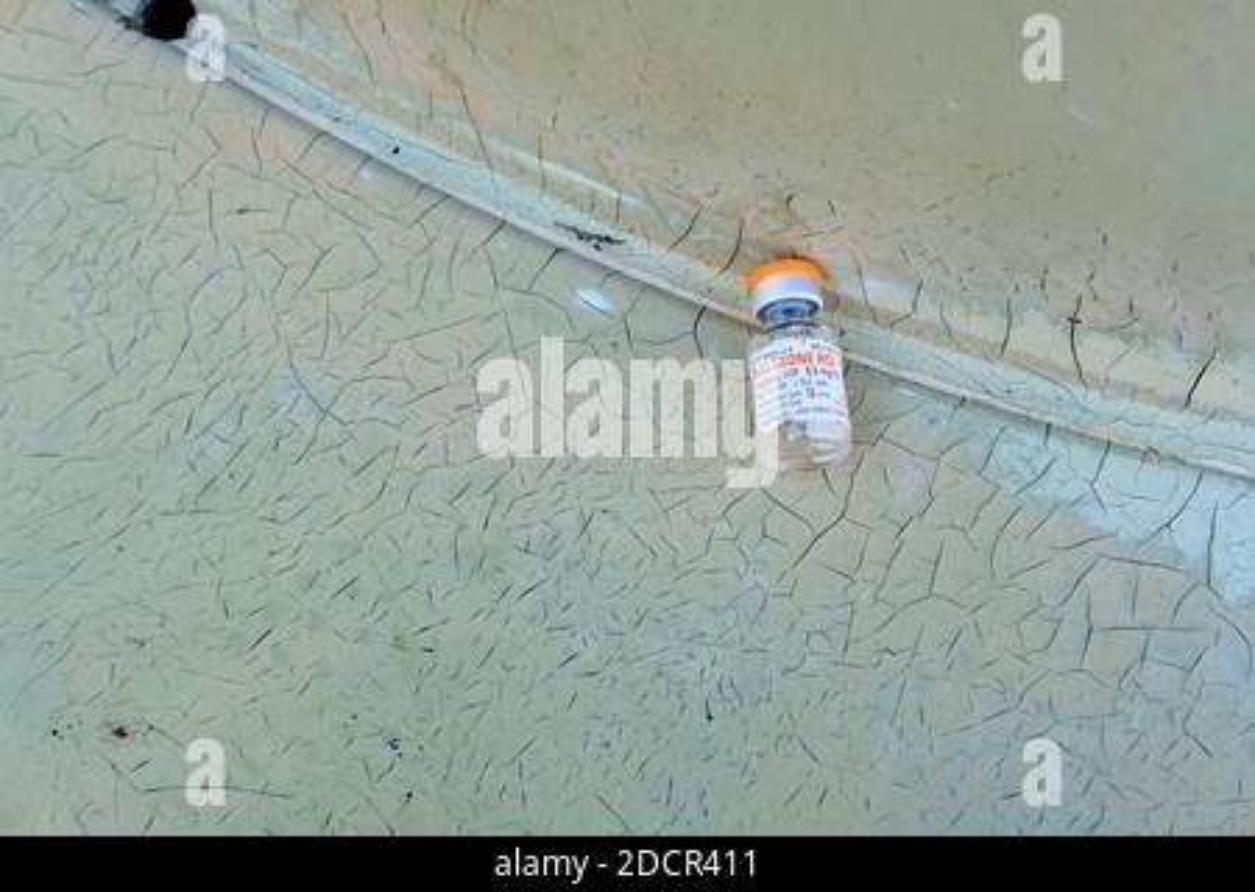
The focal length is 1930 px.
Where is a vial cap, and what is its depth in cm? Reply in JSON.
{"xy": [785, 282], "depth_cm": 33.7}
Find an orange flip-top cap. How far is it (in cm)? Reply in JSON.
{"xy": [785, 271], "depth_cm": 33.8}
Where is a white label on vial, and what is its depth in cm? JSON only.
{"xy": [799, 383], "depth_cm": 32.9}
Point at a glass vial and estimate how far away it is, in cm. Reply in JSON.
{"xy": [796, 369], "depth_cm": 33.0}
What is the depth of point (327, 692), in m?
0.33
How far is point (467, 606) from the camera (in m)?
0.33
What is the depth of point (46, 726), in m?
0.32
